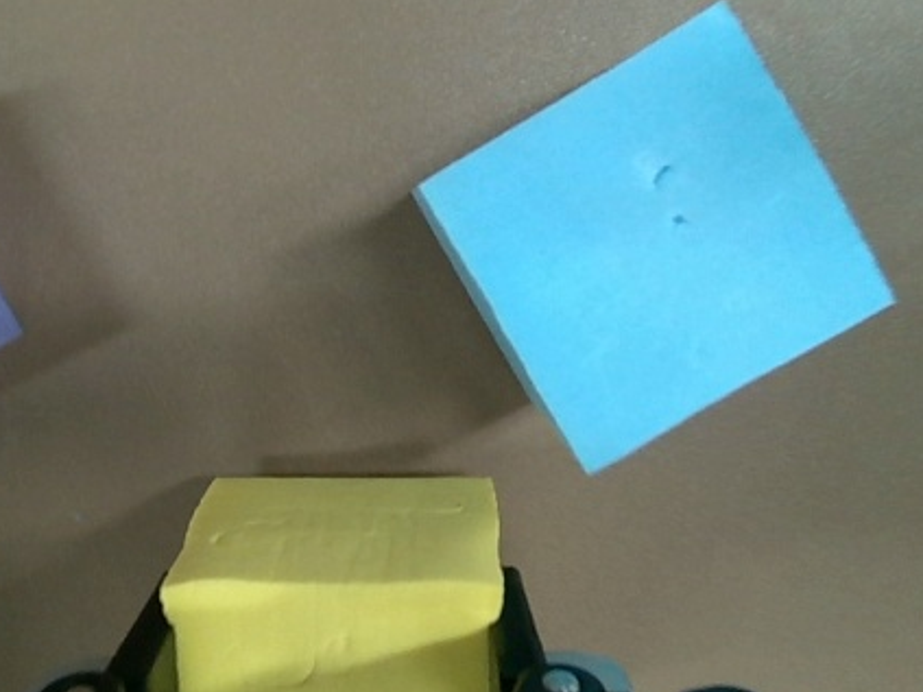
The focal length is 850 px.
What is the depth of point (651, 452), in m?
0.205
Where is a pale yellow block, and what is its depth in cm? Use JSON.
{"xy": [330, 603], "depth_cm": 13.3}
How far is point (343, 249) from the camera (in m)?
0.200
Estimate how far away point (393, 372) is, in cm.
20.3
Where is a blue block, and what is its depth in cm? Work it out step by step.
Position in the image: (655, 243)
Opposite edges: (497, 335), (813, 148)
Size in pixels = sqrt((813 - 497)^2 + (335 - 148)^2) = 367 px
Actual size: about 6.1 cm
Depth = focal length * actual size / size in pixels = 850 * 6.1 / 367 = 14.1 cm
